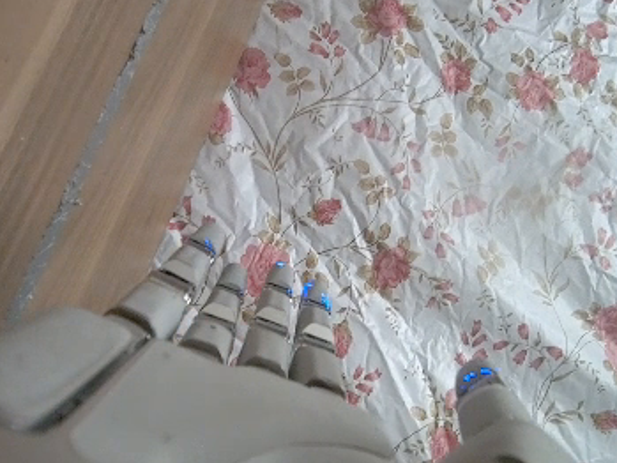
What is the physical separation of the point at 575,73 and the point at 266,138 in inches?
18.86

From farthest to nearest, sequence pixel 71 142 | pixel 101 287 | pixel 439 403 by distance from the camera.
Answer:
pixel 439 403 > pixel 101 287 > pixel 71 142

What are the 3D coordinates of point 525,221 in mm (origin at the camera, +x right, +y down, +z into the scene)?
(323, -11, 606)

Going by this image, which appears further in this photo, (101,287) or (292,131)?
(292,131)

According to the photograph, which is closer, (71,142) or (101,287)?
(71,142)

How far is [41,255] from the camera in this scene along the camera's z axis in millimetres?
247

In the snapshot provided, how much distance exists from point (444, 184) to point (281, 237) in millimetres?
249

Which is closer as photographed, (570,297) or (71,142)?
(71,142)

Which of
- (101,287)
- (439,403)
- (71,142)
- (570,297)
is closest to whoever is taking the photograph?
(71,142)

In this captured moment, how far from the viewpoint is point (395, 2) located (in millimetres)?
611

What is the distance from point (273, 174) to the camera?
56.8 centimetres

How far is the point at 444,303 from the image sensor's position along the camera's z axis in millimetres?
569

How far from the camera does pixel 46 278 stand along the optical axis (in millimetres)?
262

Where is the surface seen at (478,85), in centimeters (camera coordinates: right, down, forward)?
(24.9, -19.5, 61.6)

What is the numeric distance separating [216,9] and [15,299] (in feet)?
1.022

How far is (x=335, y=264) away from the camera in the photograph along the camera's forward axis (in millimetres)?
562

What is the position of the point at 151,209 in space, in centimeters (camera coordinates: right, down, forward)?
(-17.0, -2.1, 42.6)

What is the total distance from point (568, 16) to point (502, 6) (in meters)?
0.108

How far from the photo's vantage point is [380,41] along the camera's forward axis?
603 millimetres

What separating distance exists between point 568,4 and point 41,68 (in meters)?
0.743

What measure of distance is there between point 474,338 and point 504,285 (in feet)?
0.276

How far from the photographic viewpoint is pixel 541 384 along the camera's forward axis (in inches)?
22.76

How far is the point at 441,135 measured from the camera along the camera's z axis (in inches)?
23.66
